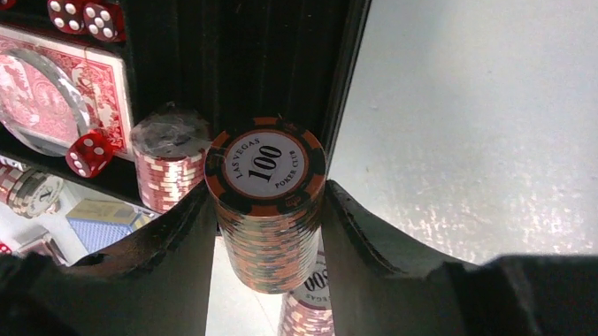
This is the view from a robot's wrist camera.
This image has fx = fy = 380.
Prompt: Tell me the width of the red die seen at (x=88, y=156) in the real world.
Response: Looks like 0.9in.

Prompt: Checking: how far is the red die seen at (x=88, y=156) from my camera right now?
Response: Depth: 8.1in.

